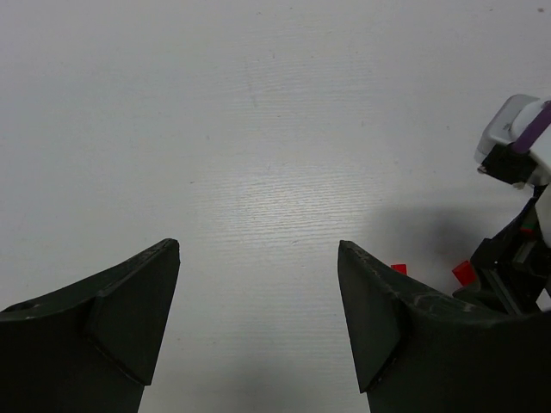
Input: Does the spot at pixel (78, 372) appear deeper in the image than the spot at pixel (386, 107)? Reply YES or NO.
Output: NO
Input: Need the closer of the spot at pixel (23, 89) and the spot at pixel (198, 361) to the camera.
Output: the spot at pixel (198, 361)
Input: What's the camera depth reading for the spot at pixel (201, 190)? Round it.
Output: 0.35 meters
Input: Please give distance of the spot at pixel (198, 361) from the spot at pixel (23, 89). Round it.
Output: 0.36 meters
Input: The spot at pixel (108, 116) — depth? Round it.
Output: 0.37 meters
Input: What's the z-distance of the spot at pixel (71, 15) from the camera? Round it.
Output: 0.40 meters
